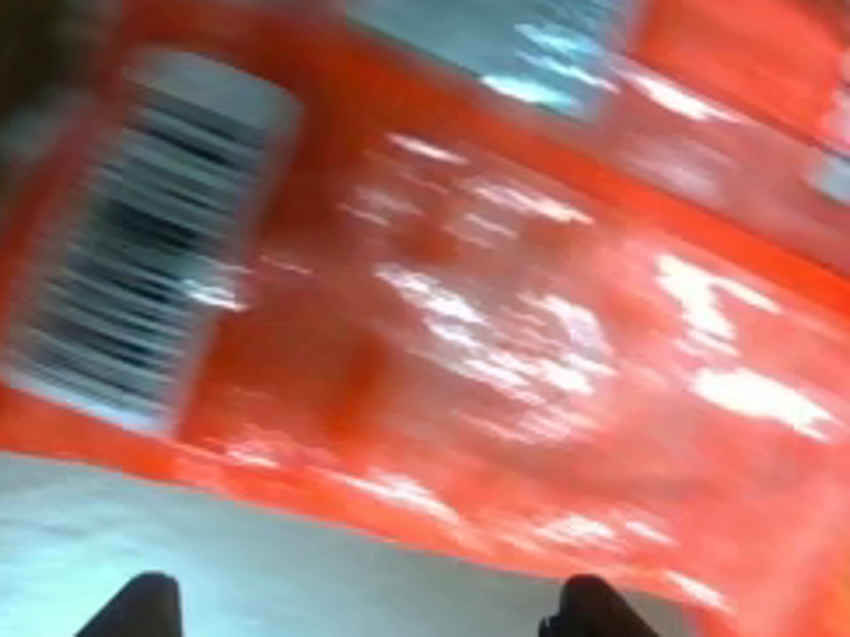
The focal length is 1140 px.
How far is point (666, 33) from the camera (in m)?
0.135
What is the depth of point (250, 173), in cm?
12.5
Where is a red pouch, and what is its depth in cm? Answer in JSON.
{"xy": [550, 253], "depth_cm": 13.0}
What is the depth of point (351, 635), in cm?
17.3
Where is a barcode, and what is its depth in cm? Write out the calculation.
Position in the image: (110, 334)
Edges: (80, 407), (220, 63)
Span in the image = √((220 - 80)² + (407 - 63)²) = 371 px
Real span ≈ 4.2 cm
Depth = focal length × real span / span in the image = 1140 × 4.2 / 371 = 12.9 cm
